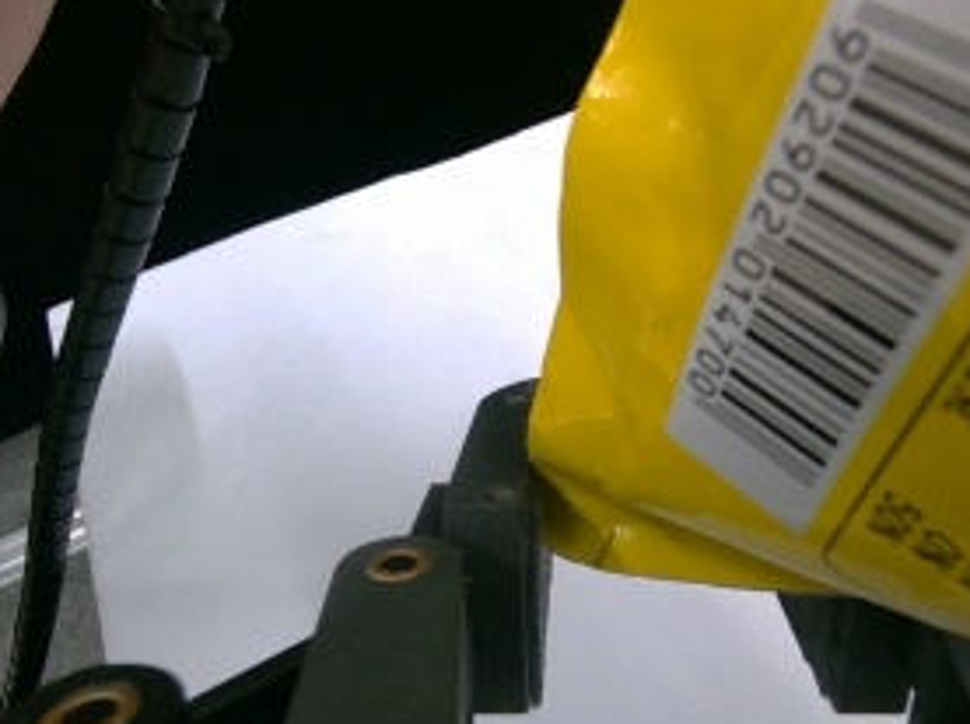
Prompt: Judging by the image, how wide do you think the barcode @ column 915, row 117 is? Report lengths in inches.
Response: I'd say 0.6 inches.

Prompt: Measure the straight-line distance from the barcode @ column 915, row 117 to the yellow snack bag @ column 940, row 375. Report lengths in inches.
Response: Close to 0.7 inches.

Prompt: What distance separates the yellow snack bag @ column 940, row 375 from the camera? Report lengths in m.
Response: Its depth is about 0.051 meters.

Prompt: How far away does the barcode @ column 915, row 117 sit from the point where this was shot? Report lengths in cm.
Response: Around 4.7 centimeters.

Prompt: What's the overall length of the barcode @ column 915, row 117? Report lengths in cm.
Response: About 3.7 centimeters.

